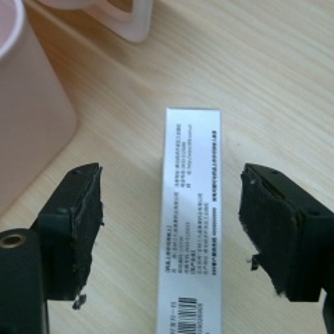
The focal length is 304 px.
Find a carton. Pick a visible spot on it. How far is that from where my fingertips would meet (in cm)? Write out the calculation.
Where the fingertips would meet: pixel (168, 184), depth ≈ 11.2 cm
Carton: pixel (191, 223), depth ≈ 14.3 cm
Ahead = object depth − fingertip depth = 14.3 − 11.2 = 3.1 cm
Right of the fingertips ≈ 1.3 cm
Down from the fingertips ≈ 2.0 cm
Straight-line distance = √(ahead² + right² + down²) = √(3.1² + 1.3² + 2.0²) = 3.9 cm
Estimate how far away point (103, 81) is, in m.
0.265
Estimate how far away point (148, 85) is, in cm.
26.3
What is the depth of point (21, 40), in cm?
13.3
